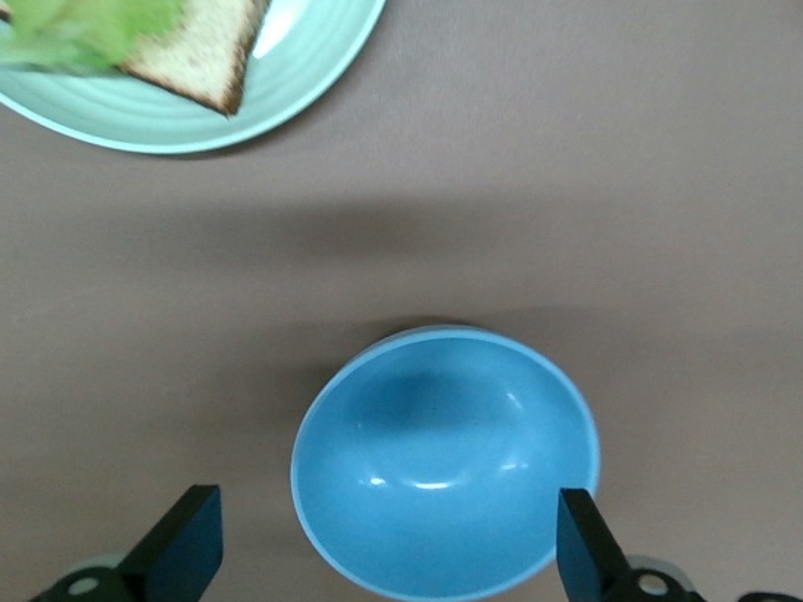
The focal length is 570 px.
Should the TCP slide left or right to align with the blue bowl @ 439,448? Tell me briefly.

Confirmed: right.

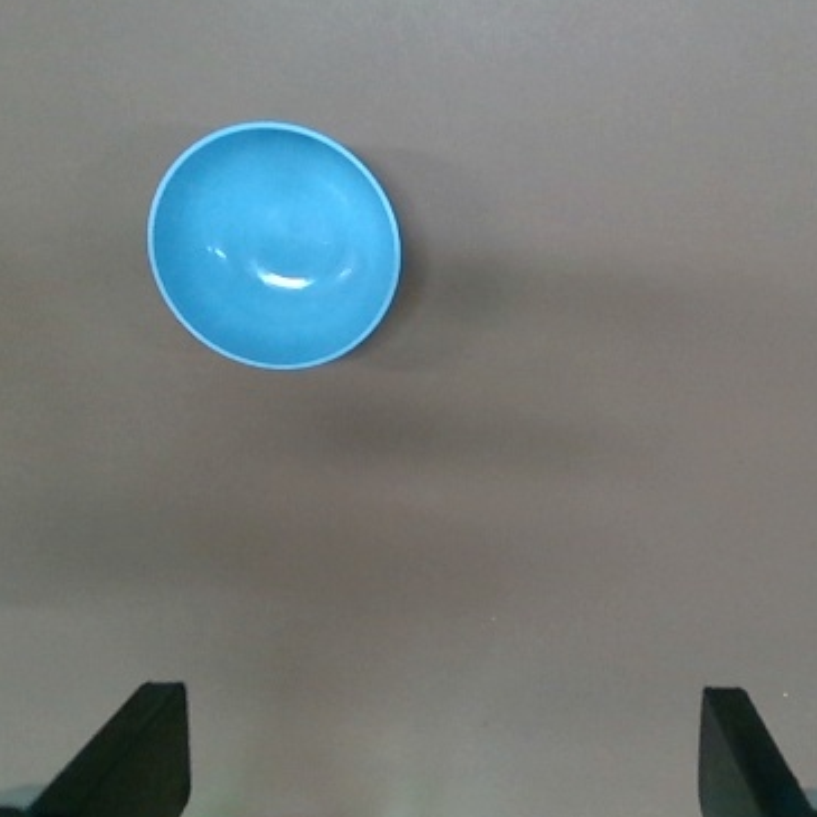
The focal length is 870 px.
Should the TCP slide left or right to align with the blue bowl @ 276,254? Tell me briefly.

Confirmed: left.

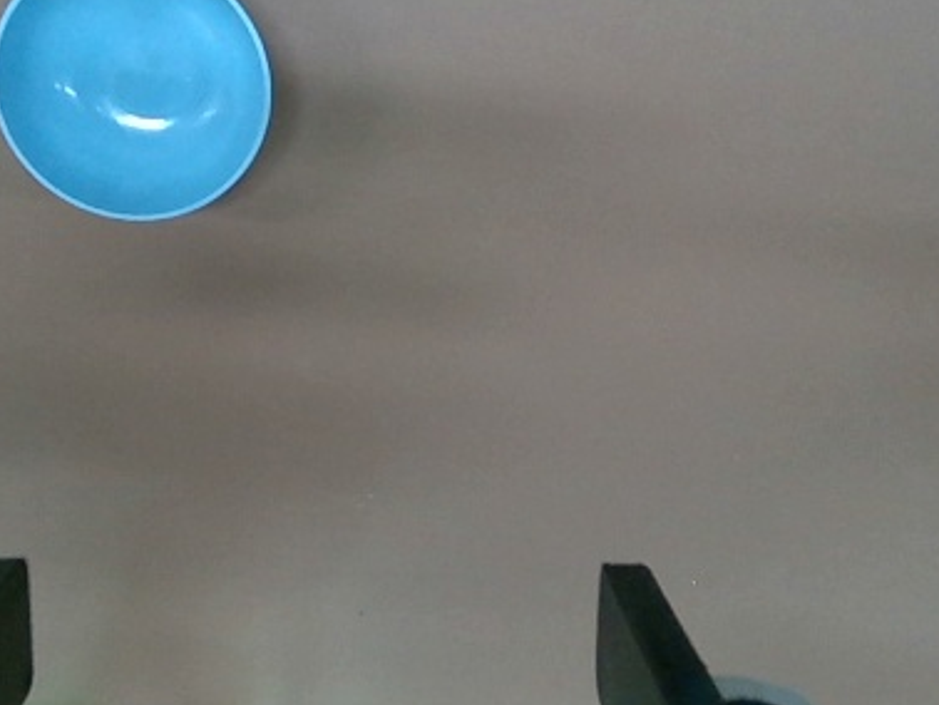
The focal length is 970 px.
Should the TCP slide left or right to align with the blue bowl @ 132,85? Tell me briefly.

Confirmed: left.

